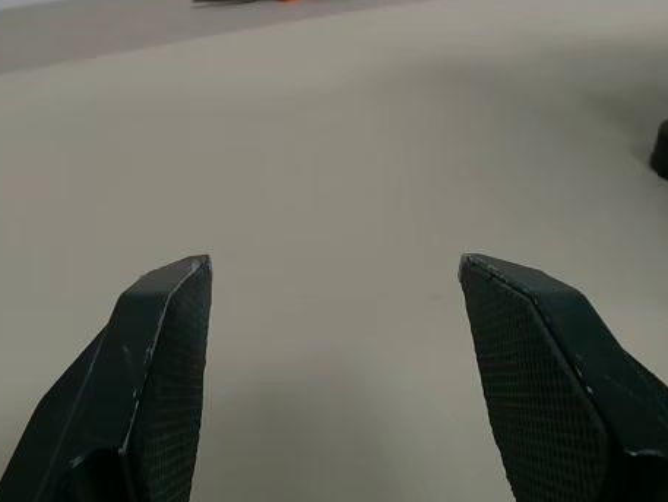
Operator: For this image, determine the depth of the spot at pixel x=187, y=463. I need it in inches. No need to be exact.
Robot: 3 in.
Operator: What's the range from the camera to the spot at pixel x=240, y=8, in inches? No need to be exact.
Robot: 20 in.
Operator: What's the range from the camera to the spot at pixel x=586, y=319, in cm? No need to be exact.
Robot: 8 cm.
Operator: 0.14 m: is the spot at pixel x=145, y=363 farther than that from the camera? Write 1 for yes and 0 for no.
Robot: 0
